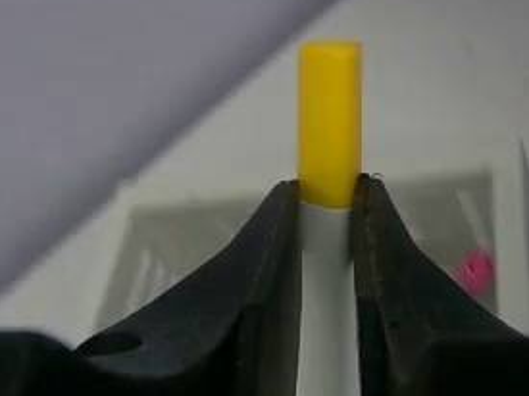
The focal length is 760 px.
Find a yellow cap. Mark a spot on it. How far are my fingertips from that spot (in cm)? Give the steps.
Where the fingertips would meet: pixel (331, 200), depth ≈ 14.9 cm
Yellow cap: pixel (329, 66), depth ≈ 13.5 cm
Ahead = object depth − fingertip depth = 13.5 − 14.9 = -1.4 cm
Right of the fingertips ≈ 0.0 cm
Down from the fingertips ≈ -2.5 cm
Distance = √(ahead² + right² + down²) = √((-1.4)² + 0.0² + (-2.5)²) = 2.9 cm
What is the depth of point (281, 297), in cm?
10.3
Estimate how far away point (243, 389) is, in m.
0.073
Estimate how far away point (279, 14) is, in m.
0.584
